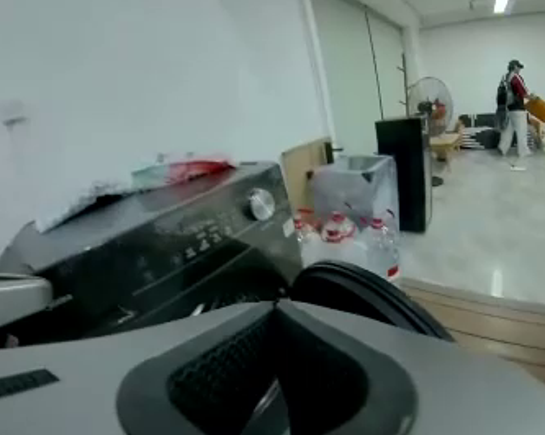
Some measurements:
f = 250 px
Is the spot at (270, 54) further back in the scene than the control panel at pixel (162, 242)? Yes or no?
yes

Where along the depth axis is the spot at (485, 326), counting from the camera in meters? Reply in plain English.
The depth is 1.00 m.

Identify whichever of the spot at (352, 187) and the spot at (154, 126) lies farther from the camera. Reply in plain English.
The spot at (352, 187), it's more distant.

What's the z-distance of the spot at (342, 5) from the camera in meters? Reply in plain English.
2.11 m or so.

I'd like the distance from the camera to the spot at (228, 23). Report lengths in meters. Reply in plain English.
Depth: 1.11 m.

